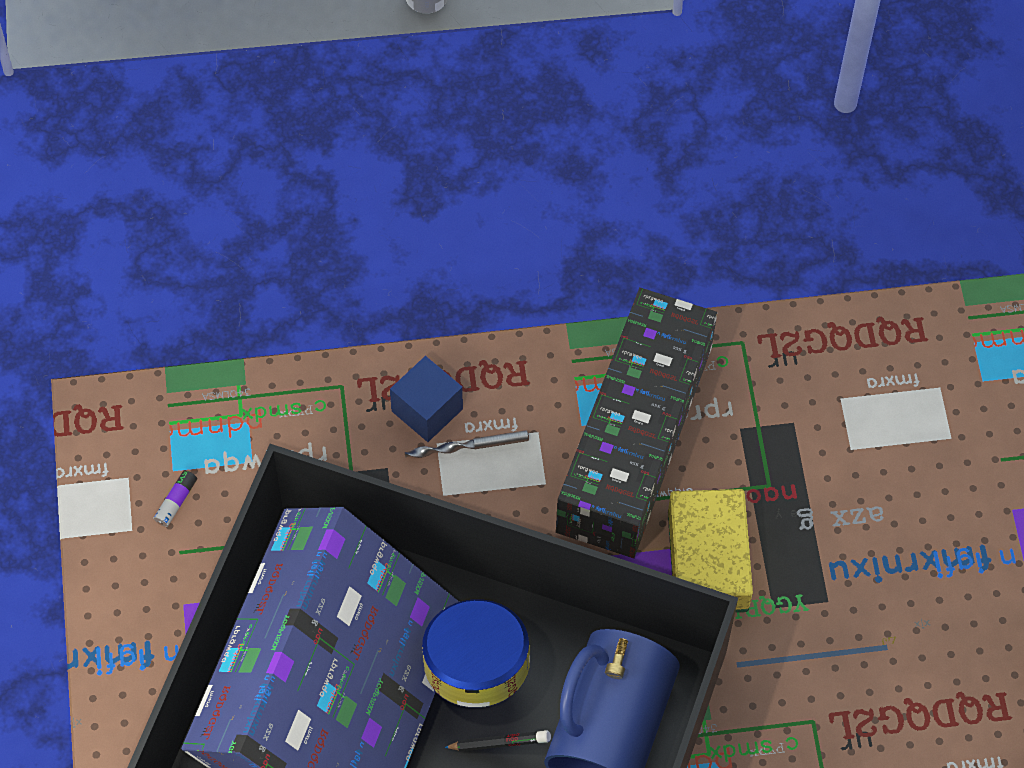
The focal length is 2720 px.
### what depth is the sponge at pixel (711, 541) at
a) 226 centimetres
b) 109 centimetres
a)

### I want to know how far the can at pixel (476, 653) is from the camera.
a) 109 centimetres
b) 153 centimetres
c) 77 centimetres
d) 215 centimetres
d)

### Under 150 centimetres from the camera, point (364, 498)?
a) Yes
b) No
b)

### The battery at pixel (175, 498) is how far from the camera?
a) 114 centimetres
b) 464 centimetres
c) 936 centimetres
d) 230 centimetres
d)

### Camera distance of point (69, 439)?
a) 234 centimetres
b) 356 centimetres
a)

